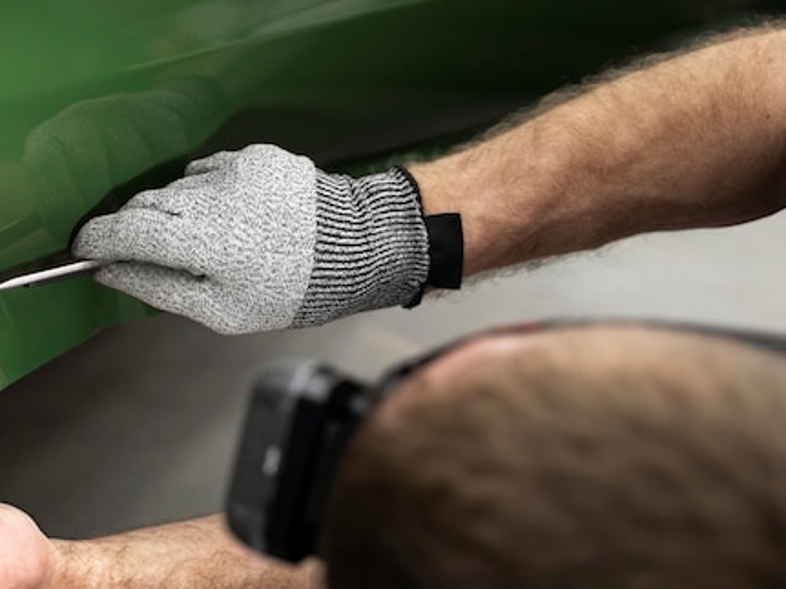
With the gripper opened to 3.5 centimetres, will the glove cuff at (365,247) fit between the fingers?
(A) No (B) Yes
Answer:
A
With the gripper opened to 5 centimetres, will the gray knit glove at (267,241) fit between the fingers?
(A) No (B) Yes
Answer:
A
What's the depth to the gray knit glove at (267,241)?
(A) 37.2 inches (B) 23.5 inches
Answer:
A
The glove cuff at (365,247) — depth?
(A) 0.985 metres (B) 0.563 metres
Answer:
A
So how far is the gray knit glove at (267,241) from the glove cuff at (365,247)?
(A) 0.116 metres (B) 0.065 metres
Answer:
B
